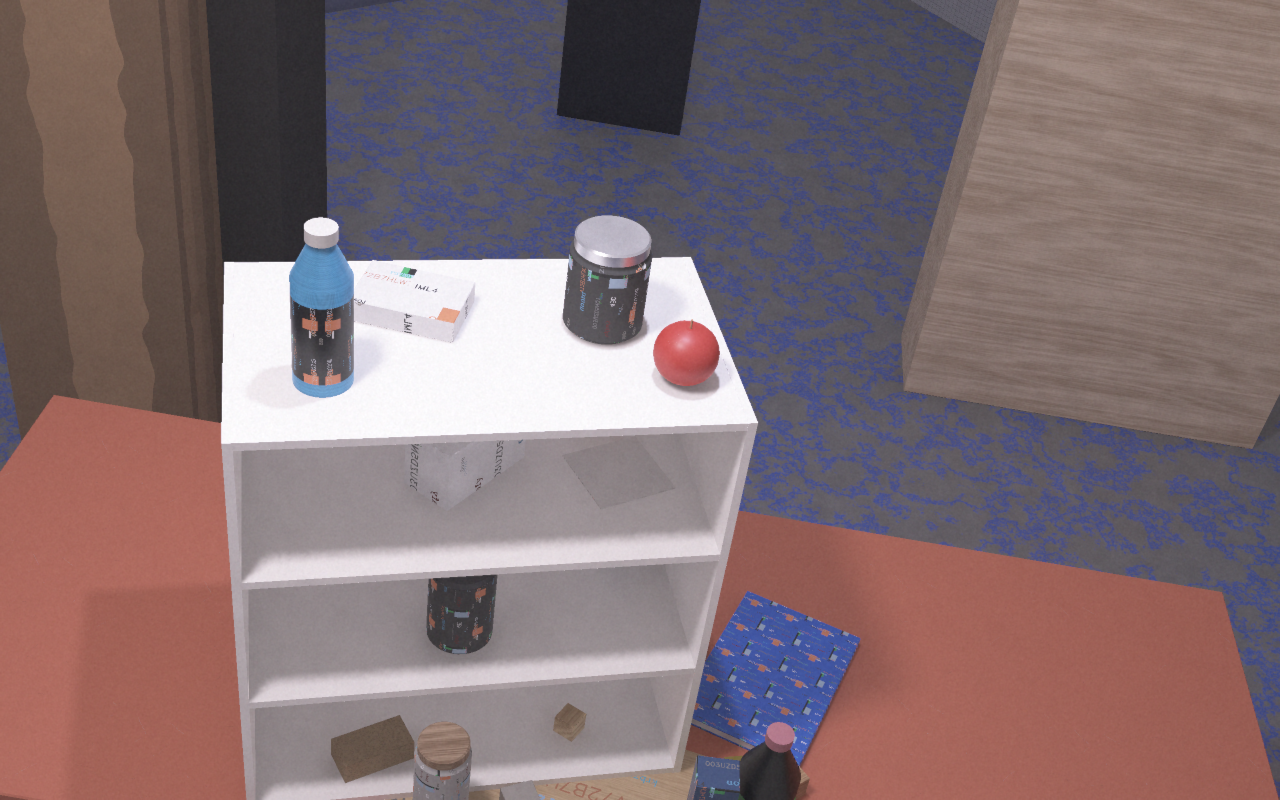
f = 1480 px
How far from the camera would you say the book seen at (771,674) is?
6.3 feet
The bottle seen at (322,314) or the box seen at (372,748): which one is farther away from the camera?
the box
For this image, determine the depth of the spot at (1026,404).
11.6 feet
Tell me how far into the scene the spot at (144,793) sits, measured from the camera.
5.5 feet
Is the camera closer to the spot at (494,486) than to the spot at (989,142)?
yep
Say which is more distant from the camera: the spot at (743,545) or the spot at (251,774).
the spot at (743,545)
Let me know the depth of the spot at (1075,106).
10.0 feet
